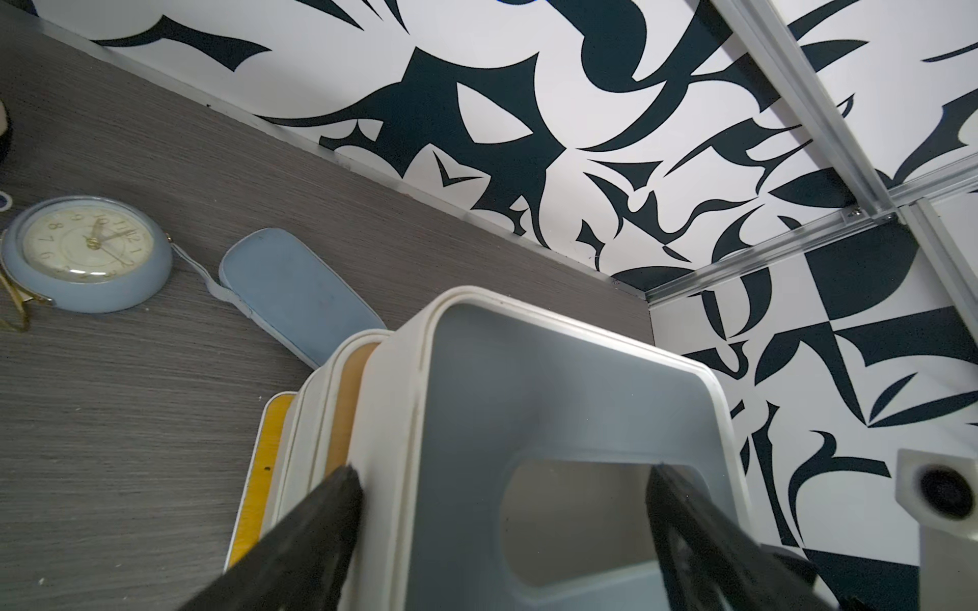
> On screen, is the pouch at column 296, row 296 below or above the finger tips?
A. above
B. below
A. above
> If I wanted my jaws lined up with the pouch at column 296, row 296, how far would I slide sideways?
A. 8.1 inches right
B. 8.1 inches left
B. 8.1 inches left
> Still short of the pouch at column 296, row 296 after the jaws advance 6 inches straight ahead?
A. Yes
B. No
A. Yes
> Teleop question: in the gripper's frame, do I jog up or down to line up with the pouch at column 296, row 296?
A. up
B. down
B. down
